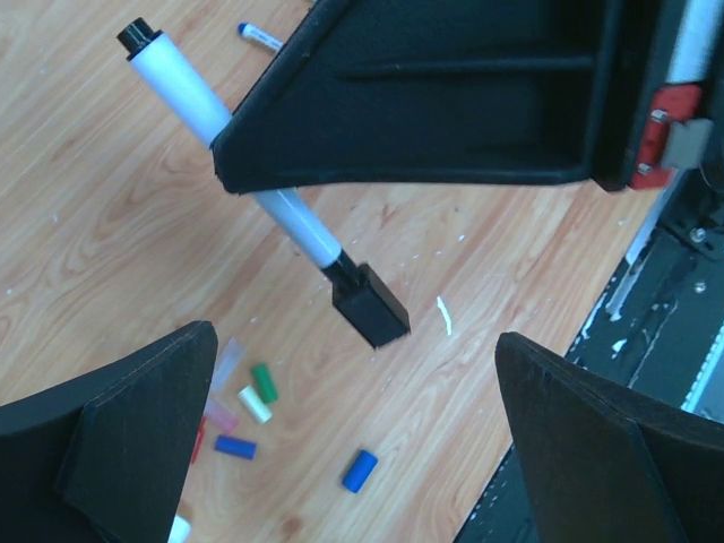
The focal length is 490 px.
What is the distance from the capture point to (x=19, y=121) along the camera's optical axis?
0.385 meters

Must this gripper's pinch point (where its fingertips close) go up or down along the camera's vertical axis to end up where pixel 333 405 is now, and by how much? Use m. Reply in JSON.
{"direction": "down", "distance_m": 0.088}

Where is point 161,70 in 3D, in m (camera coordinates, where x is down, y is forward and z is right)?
(-0.042, 0.100, -0.042)

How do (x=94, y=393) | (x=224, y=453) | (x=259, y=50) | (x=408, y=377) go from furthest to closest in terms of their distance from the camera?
(x=259, y=50), (x=408, y=377), (x=224, y=453), (x=94, y=393)

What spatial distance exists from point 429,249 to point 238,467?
23.7 centimetres

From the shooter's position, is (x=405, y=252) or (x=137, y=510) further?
(x=405, y=252)

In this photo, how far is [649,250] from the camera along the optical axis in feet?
1.548

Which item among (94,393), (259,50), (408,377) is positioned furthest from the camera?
(259,50)

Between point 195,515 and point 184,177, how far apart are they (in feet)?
0.870

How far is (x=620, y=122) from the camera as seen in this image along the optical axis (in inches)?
3.55

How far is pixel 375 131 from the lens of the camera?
10.5 cm

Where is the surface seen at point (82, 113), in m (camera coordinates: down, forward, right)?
(-0.130, 0.396, -0.230)

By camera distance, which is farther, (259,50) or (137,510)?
(259,50)

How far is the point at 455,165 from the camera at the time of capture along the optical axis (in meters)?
0.107

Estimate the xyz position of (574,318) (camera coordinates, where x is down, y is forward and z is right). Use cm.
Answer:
(4.3, 44.5, 19.3)

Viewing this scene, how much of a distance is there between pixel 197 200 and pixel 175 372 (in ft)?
1.009

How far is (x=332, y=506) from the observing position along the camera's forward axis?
37.8cm

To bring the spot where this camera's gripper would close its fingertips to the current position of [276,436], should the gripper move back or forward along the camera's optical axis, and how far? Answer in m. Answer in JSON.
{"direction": "forward", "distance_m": 0.231}

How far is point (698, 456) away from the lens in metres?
0.061

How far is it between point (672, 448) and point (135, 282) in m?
0.384

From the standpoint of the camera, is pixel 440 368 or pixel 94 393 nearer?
pixel 94 393

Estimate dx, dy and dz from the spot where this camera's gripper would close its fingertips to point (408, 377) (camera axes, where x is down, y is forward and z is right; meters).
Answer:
(0.068, 0.259, 0.042)

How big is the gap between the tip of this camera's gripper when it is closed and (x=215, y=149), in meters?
0.069

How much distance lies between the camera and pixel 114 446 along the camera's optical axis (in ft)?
0.293

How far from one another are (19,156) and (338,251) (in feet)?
1.226

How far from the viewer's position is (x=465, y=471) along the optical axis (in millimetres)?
403

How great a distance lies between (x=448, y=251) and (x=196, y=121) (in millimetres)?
347
